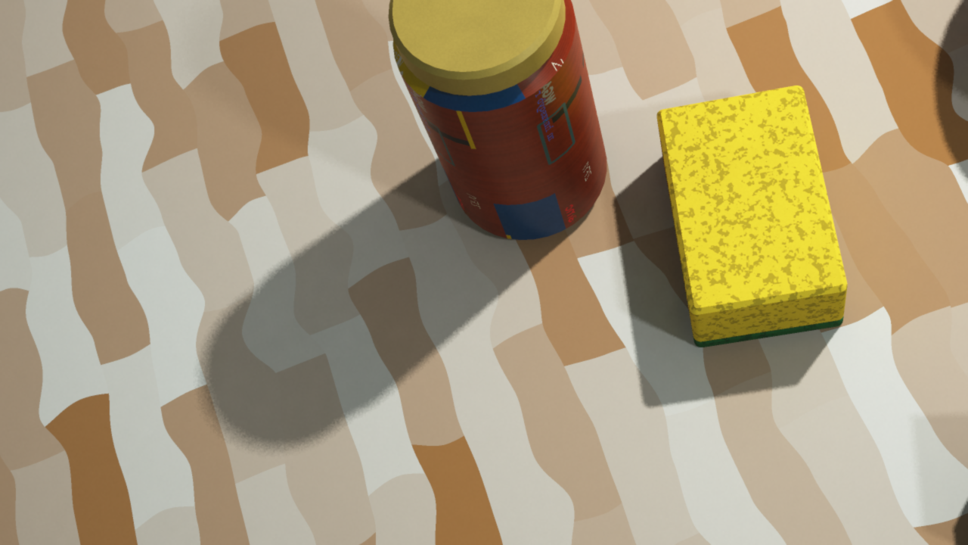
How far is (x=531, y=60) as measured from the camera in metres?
0.50

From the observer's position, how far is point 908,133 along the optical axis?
605mm

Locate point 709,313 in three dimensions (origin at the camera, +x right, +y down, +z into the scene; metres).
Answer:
(0.089, 0.016, 0.549)

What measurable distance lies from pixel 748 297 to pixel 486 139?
0.392 ft

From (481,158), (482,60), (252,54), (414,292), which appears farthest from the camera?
(252,54)

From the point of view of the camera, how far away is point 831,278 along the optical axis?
54.3 cm

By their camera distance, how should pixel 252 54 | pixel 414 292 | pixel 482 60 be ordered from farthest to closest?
pixel 252 54
pixel 414 292
pixel 482 60

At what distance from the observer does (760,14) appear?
0.64 meters

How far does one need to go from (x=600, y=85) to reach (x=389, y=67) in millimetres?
102

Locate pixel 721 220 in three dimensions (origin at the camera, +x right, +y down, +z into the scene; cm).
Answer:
(9.5, -2.1, 56.1)

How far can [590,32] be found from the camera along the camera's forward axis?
25.82 inches

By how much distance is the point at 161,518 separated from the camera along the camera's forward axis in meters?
0.60

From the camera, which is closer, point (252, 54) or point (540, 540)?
point (540, 540)

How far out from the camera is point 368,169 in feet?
2.13

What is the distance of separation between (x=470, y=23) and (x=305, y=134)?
0.587 ft

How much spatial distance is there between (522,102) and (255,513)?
21.3 centimetres

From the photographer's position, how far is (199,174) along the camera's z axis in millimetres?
664

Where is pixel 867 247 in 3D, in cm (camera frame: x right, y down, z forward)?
(16.1, -1.0, 58.7)

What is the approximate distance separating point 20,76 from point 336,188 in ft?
0.62

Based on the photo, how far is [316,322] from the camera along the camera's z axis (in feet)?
2.04

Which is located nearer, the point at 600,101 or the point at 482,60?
the point at 482,60

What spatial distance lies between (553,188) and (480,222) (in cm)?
4.9
